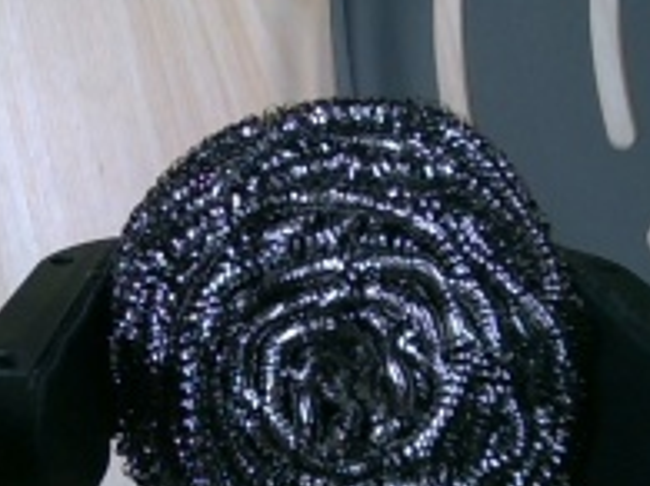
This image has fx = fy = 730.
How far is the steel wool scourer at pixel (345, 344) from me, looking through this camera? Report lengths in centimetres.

7 centimetres.

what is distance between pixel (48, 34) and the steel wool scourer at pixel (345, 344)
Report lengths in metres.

0.16 metres.

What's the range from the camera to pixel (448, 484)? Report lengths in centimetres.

7 centimetres.

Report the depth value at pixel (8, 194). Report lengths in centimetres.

19 centimetres.

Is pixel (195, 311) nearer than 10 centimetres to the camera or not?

Yes.

